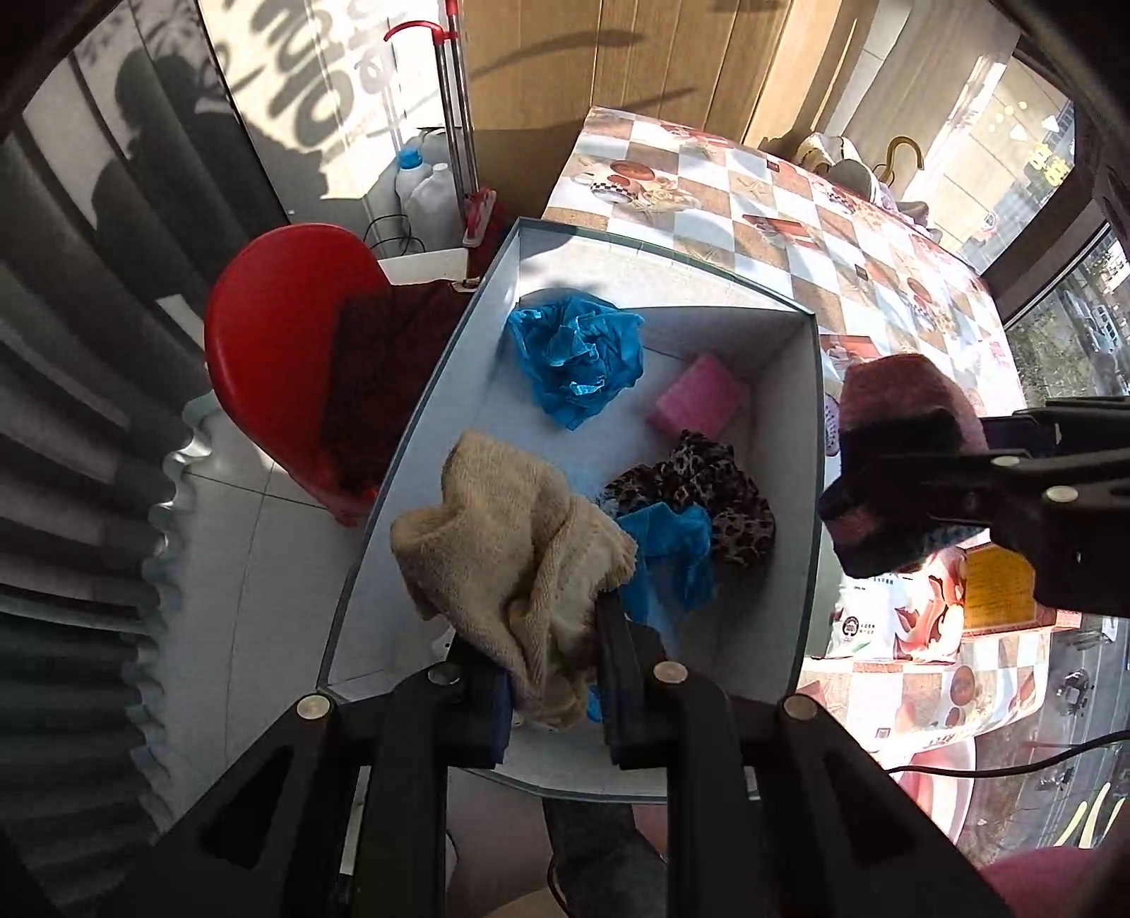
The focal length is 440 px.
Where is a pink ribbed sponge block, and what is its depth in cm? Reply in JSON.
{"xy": [699, 402], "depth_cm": 28.4}
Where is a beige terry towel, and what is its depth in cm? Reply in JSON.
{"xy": [509, 544], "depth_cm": 9.0}
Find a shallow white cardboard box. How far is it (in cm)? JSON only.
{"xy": [452, 368], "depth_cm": 21.2}
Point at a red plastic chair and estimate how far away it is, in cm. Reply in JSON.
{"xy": [275, 338], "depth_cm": 43.1}
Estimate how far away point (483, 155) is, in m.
0.855
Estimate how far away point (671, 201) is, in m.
0.390
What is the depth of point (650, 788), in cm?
15.3
